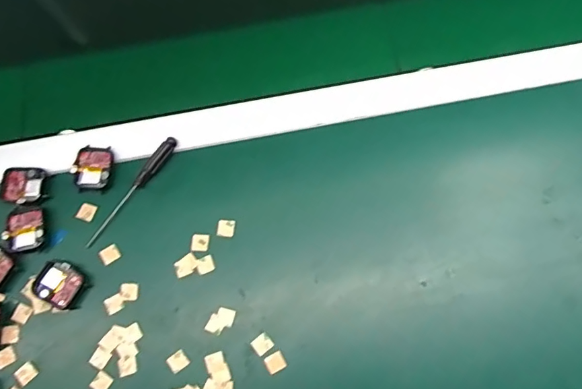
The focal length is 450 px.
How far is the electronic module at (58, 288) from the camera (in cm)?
42.9
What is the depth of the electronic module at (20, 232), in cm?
44.3
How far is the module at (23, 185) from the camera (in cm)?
45.5
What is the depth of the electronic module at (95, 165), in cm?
45.8
